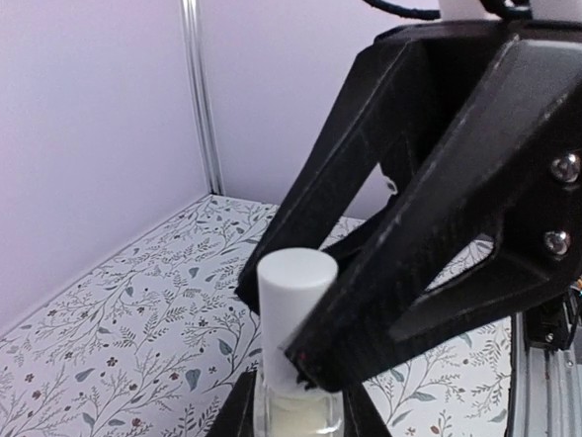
Distance of the white cap located at <297, 295> from the lens?
(1) 13 mm (2) 28 mm (3) 58 mm (4) 121 mm
(3) 58 mm
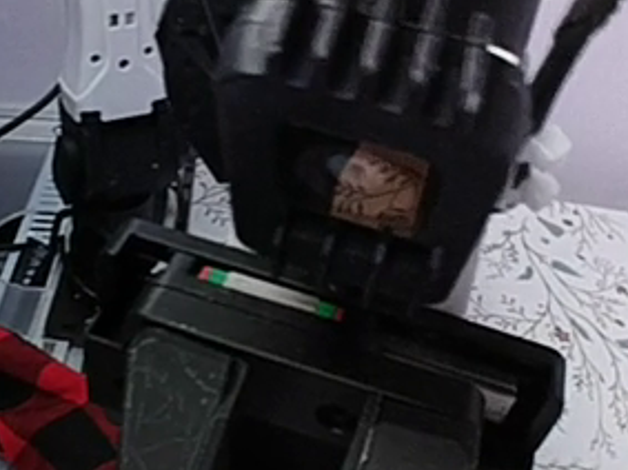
Distance of point <118, 302> from the lens?
(1) 279 mm (2) 500 mm (3) 87 mm (4) 156 mm
(4) 156 mm
